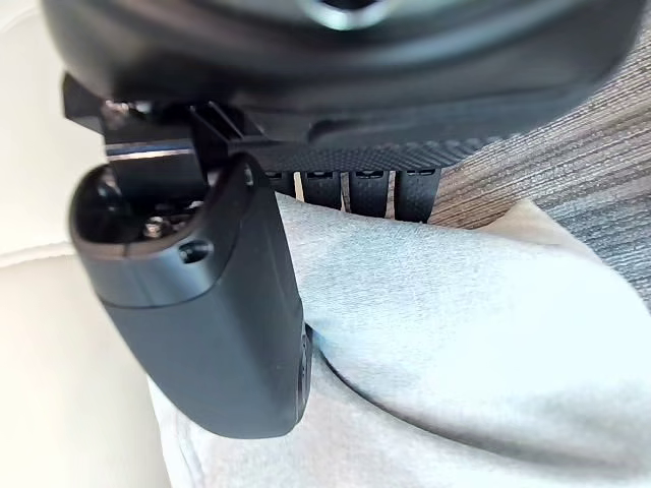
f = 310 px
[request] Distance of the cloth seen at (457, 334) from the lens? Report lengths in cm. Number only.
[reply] 9.8
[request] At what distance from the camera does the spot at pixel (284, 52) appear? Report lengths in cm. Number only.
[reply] 4.1
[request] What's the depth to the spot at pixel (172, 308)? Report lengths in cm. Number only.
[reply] 4.7
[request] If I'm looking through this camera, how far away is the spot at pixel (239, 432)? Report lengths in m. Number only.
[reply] 0.073
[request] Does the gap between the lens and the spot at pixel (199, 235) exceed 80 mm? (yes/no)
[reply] No
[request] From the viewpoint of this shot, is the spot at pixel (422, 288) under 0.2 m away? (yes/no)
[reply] Yes
